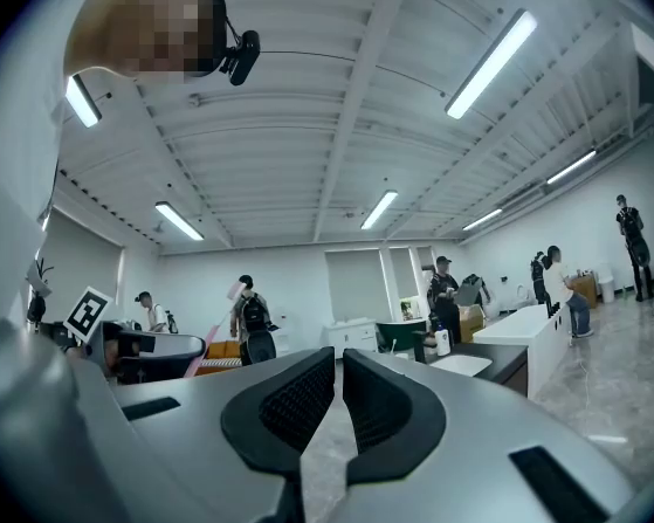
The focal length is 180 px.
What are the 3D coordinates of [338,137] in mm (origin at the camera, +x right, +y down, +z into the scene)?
(105, -1280, 1591)

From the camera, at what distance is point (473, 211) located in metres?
3.37

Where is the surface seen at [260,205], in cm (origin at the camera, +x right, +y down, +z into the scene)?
(-111.4, -92.8, 277.6)

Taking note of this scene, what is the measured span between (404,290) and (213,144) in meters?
4.86

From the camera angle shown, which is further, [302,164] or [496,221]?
[496,221]

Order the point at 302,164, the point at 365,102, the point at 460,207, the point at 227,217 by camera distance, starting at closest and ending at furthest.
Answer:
the point at 365,102, the point at 302,164, the point at 227,217, the point at 460,207

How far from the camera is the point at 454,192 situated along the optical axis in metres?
2.83

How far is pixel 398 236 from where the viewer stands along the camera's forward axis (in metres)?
4.54

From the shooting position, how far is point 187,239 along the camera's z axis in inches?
135.34

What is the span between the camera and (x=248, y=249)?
152.74 inches

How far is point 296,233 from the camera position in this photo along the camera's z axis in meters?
3.91

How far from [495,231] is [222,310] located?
7.11m

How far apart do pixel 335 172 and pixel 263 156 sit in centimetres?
87.5

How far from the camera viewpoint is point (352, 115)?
50.73 inches

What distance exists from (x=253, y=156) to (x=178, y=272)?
3.37m

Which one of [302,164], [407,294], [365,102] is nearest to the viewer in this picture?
[365,102]

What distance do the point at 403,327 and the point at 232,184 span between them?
3953mm

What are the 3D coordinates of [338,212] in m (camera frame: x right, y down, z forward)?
(0.220, -0.947, 3.303)

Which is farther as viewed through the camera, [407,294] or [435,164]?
[407,294]

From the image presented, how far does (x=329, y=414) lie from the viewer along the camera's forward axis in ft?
4.97

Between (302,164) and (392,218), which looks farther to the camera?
(392,218)

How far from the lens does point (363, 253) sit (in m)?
4.45

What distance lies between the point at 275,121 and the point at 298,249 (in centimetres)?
287.5
